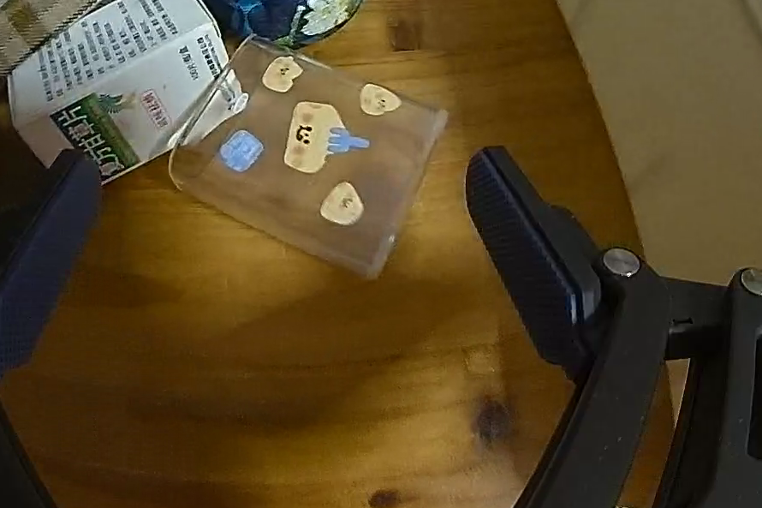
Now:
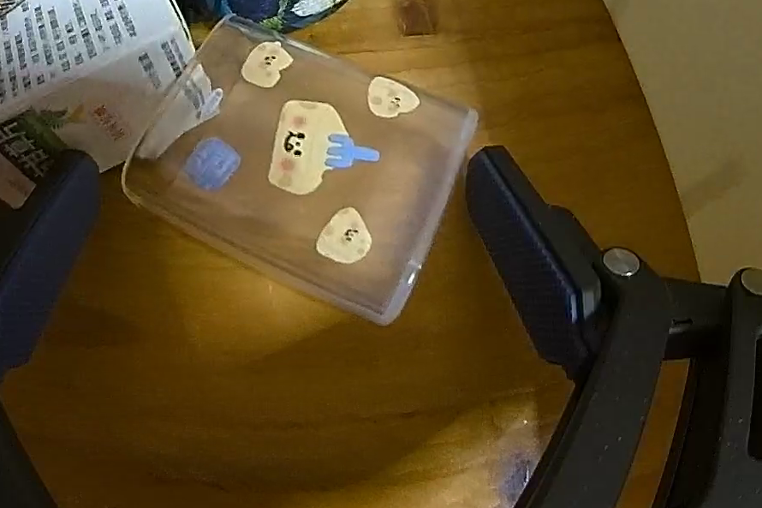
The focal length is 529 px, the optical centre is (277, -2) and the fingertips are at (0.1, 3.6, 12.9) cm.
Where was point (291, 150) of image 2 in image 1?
[301, 140]
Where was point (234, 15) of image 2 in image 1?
[255, 35]
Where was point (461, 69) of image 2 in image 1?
[440, 79]
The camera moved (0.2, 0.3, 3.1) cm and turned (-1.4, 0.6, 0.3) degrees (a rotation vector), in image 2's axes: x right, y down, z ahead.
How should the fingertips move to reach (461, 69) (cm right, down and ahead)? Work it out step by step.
Match in image 1: (440, 79)
Lens distortion: too large to triangulate
Depth ≈ 13.5 cm
Right of the camera ≈ 5.0 cm
Down from the camera ≈ 1.9 cm
From the fingertips = (right, down, depth) - fingertips = (5.0, 1.9, 13.5) - (0.1, 3.6, 12.9) = (4.9, -1.7, 0.6) cm
Between the fingers? maybe
